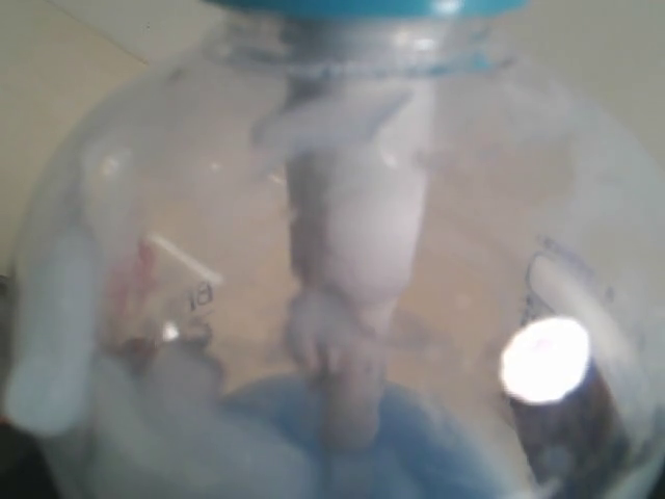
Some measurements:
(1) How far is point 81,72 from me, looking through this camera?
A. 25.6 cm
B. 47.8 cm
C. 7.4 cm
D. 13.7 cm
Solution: B
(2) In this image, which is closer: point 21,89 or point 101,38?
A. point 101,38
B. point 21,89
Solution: B
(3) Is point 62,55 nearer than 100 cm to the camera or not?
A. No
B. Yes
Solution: B
